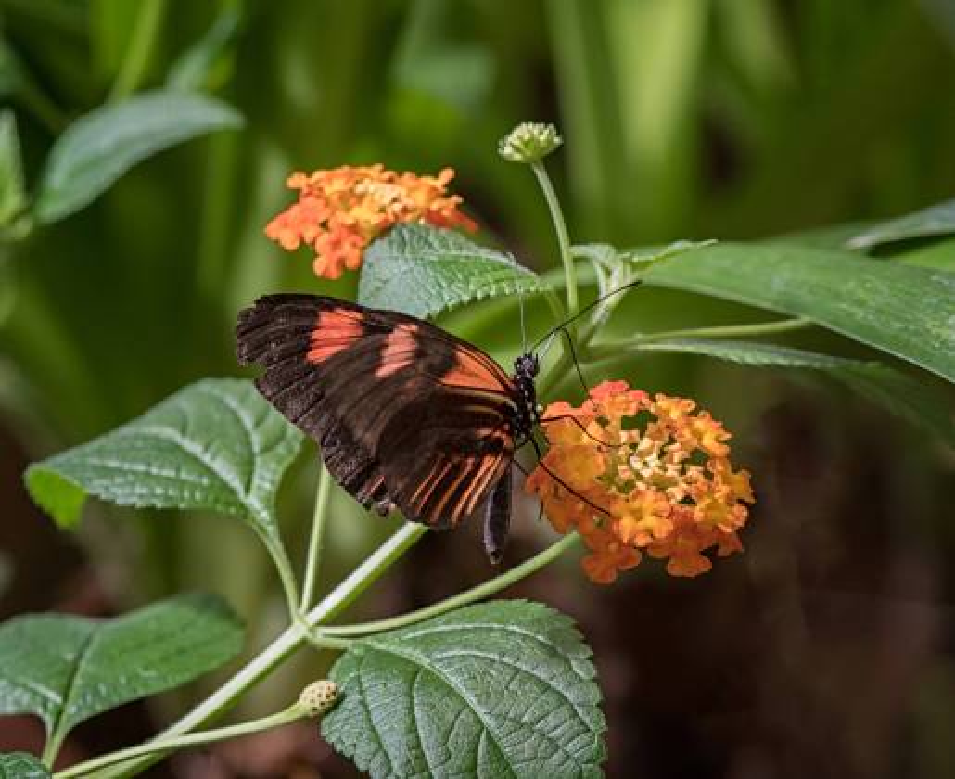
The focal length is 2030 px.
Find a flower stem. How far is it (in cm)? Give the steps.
Position in the image: (457, 598)
Endpoints: (319, 637), (579, 540)
Span in the image = sqrt((579 - 319)**2 + (637 - 540)**2) = 278 px
Actual span ~ 3.8 cm
Depth = focal length * actual span / span in the image = 2030 * 3.8 / 278 = 27.7 cm
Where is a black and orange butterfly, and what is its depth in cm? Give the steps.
Position in the image: (395, 405)
Endpoints: (243, 312), (510, 479)
Span in the image = sqrt((510 - 243)**2 + (479 - 312)**2) = 315 px
Actual span ~ 4.1 cm
Depth = focal length * actual span / span in the image = 2030 * 4.1 / 315 = 26.4 cm
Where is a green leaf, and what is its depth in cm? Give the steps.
Position in the image: (180, 459)
Endpoints: (26, 485), (301, 438)
Span in the image = sqrt((301 - 26)**2 + (485 - 438)**2) = 279 px
Actual span ~ 4.3 cm
Depth = focal length * actual span / span in the image = 2030 * 4.3 / 279 = 31.3 cm
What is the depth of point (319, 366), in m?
0.264
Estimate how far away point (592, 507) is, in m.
0.261
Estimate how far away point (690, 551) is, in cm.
26.3
